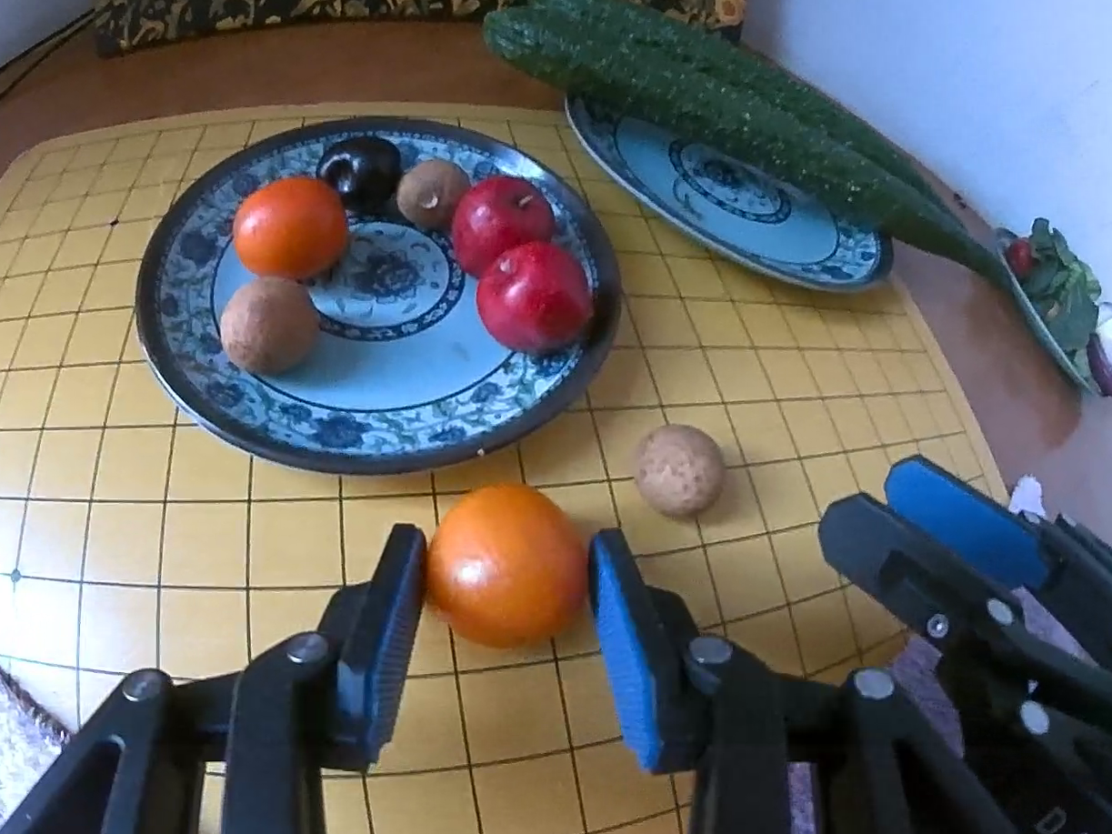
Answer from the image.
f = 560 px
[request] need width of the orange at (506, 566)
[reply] About 32 millimeters.
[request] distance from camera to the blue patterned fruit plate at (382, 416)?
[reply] About 142 millimeters.
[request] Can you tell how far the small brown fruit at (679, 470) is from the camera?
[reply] About 132 millimeters.
